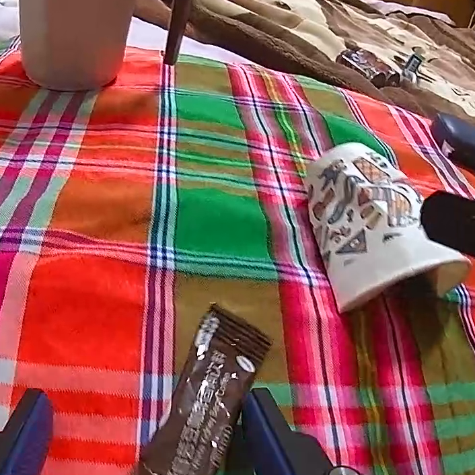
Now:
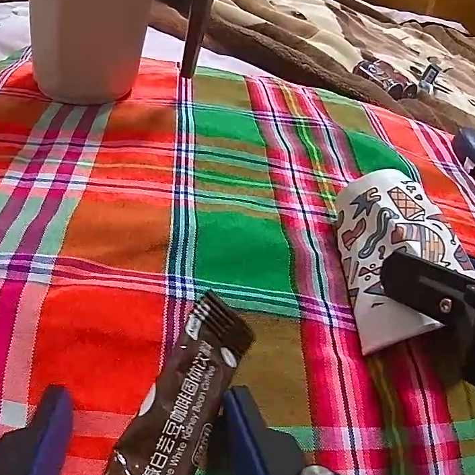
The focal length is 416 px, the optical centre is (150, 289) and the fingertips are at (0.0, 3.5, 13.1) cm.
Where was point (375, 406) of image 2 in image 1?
[351, 365]
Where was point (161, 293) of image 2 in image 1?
[144, 262]
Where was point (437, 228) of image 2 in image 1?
[403, 190]
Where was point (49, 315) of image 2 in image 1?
[39, 281]
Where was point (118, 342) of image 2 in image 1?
[104, 304]
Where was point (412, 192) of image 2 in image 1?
[376, 161]
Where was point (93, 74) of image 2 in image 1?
[79, 62]
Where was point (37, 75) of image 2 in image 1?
[25, 64]
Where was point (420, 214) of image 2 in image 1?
[386, 179]
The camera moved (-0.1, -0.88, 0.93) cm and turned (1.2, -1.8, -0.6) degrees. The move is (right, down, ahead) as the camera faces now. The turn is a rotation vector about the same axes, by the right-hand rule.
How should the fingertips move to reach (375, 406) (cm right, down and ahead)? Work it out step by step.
In image 1: (351, 365)
Lens distortion: too large to triangulate
Depth ≈ 12.5 cm
Right of the camera ≈ 7.8 cm
Down from the camera ≈ 4.1 cm
From the fingertips = (right, down, depth) - fingertips = (7.8, 4.1, 12.5) - (0.0, 3.5, 13.1) = (7.8, 0.6, -0.6) cm
If I closed now, would that point be between the fingertips? no
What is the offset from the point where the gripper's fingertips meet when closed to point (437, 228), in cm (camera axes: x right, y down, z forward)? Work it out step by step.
In image 1: (403, 190)
Lens distortion: too large to triangulate
Depth ≈ 13.5 cm
Right of the camera ≈ 11.4 cm
Down from the camera ≈ -2.5 cm
From the fingertips = (right, down, depth) - fingertips = (11.4, -2.5, 13.5) - (0.0, 3.5, 13.1) = (11.4, -6.0, 0.4) cm
If I closed now, would that point be between the fingertips? no
